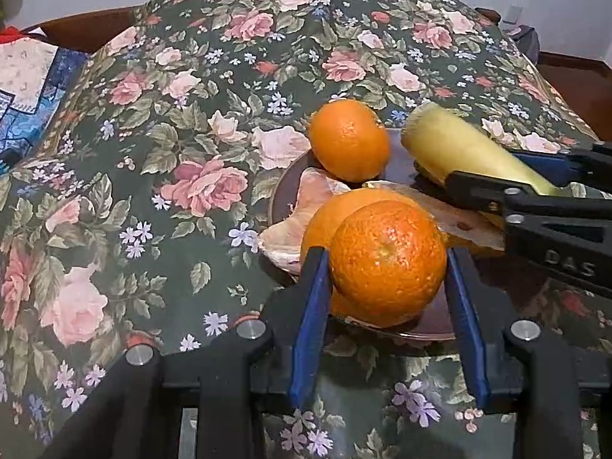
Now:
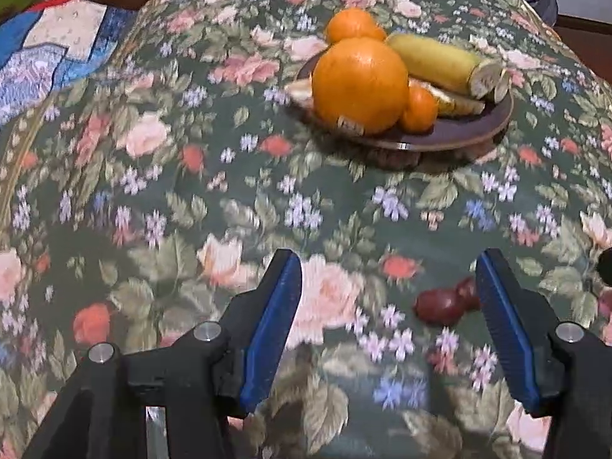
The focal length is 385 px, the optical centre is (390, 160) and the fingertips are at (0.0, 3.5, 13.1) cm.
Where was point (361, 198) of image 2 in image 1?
[378, 403]
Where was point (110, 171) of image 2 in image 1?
[40, 363]
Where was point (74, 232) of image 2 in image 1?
[16, 426]
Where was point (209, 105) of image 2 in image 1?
[155, 257]
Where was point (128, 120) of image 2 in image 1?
[51, 279]
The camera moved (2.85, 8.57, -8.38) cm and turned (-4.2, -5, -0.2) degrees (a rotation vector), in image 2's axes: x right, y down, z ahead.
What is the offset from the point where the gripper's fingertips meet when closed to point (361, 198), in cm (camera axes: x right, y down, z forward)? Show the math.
In image 1: (378, 403)
Lens distortion: too large to triangulate
Estimated depth ≈ 26.0 cm
Right of the camera = (x - centre x) * depth / focal length = (361 - 390) * 26.0 / 385 = -2.0 cm
Down from the camera = (y - centre y) * depth / focal length = (198 - 160) * 26.0 / 385 = 2.6 cm
From the fingertips = (right, down, depth) - fingertips = (-2.0, 2.6, 26.0) - (0.0, 3.5, 13.1) = (-2.0, -0.9, 12.9) cm
Between the fingers? no
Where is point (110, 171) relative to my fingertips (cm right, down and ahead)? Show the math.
In image 1: (40, 363)
Lens distortion: too large to triangulate
Estimated depth ≈ 21.7 cm
Right of the camera ≈ -19.7 cm
Down from the camera ≈ 0.8 cm
From the fingertips = (right, down, depth) - fingertips = (-19.7, 0.8, 21.7) - (0.0, 3.5, 13.1) = (-19.7, -2.7, 8.6) cm
Between the fingers? no
